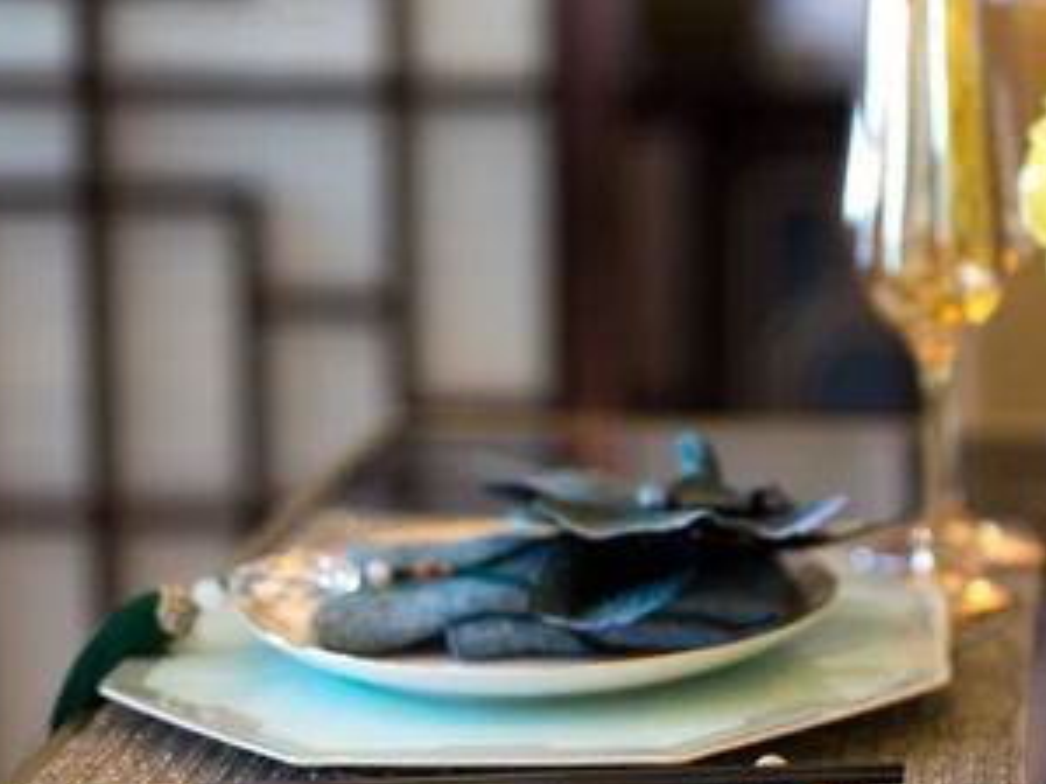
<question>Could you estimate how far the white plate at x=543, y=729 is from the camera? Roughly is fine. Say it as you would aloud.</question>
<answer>one hundred forty centimetres</answer>
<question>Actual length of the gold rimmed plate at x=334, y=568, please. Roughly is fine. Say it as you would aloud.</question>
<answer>twenty centimetres</answer>
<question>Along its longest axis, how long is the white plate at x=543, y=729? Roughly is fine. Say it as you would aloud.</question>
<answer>twenty-seven centimetres</answer>
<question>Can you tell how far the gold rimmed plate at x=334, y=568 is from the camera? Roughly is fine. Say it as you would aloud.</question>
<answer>one hundred fifty-five centimetres</answer>
